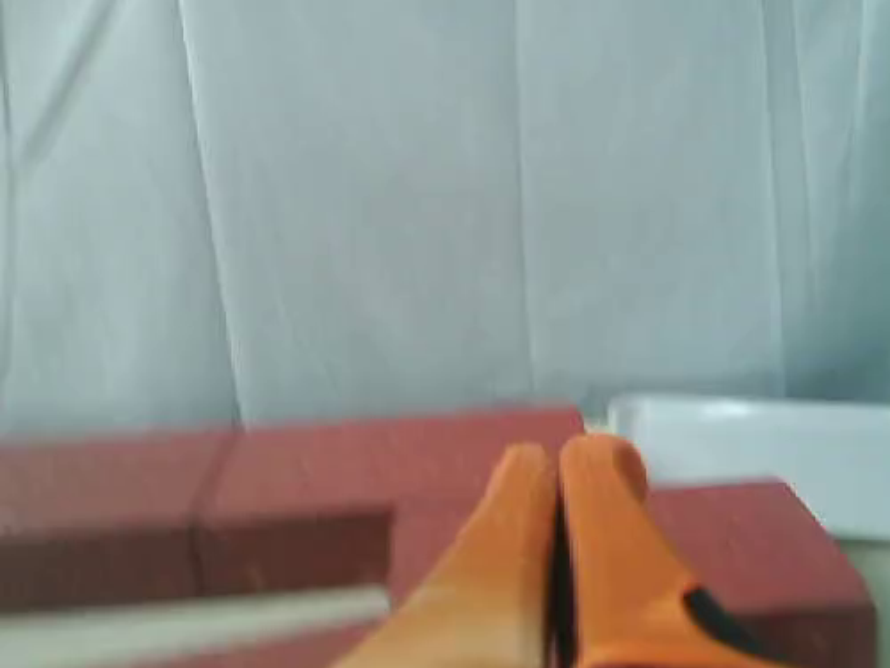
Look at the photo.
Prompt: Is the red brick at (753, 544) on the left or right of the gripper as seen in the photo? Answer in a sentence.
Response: Relative to my fingers, the red brick at (753, 544) is on my right.

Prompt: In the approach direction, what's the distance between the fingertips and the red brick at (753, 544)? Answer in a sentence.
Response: Projected onto the approach axis, the distance from the fingertips to the red brick at (753, 544) comes to 28.1 centimeters.

